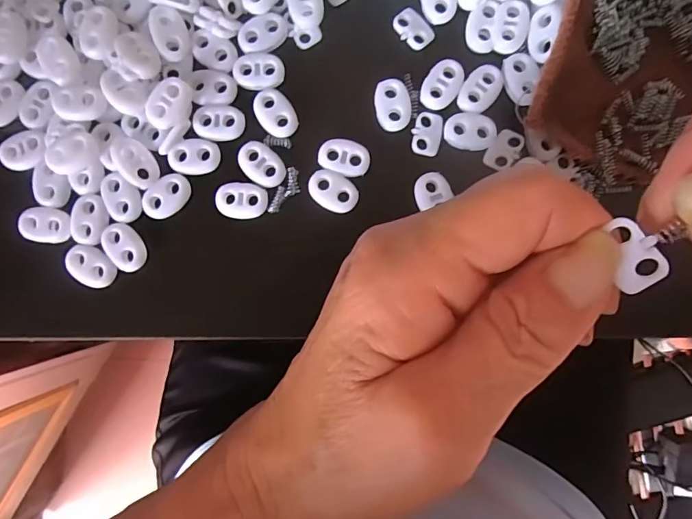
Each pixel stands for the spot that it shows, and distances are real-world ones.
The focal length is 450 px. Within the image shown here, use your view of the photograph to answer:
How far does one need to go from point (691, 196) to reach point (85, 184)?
0.22m

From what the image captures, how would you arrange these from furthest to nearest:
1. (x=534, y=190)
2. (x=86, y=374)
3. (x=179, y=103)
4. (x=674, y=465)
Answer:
(x=86, y=374) → (x=674, y=465) → (x=179, y=103) → (x=534, y=190)

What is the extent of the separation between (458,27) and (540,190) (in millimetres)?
134

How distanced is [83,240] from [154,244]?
30 mm

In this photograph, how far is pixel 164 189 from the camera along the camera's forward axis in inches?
7.83

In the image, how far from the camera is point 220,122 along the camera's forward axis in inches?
7.87

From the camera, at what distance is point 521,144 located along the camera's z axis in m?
0.20

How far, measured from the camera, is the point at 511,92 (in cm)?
19.8

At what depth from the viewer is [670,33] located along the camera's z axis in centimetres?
19.9

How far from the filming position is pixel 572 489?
332mm

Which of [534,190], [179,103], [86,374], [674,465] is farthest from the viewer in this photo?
[86,374]

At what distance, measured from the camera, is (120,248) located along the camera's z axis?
0.20 m

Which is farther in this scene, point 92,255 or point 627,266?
point 92,255

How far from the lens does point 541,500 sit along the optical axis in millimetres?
302

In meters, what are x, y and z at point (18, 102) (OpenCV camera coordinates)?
(-0.148, -0.071, 0.203)

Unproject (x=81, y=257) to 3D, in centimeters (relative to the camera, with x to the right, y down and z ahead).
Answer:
(-11.7, -0.1, 19.9)

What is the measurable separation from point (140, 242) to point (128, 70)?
7.4 cm

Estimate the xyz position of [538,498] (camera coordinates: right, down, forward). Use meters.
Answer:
(0.129, 0.160, 0.301)

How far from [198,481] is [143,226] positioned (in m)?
0.12

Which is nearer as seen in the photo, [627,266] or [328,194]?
[627,266]

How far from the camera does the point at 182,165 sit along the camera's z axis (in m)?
0.20

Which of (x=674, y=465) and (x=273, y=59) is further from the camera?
(x=674, y=465)

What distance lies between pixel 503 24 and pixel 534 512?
0.916 ft
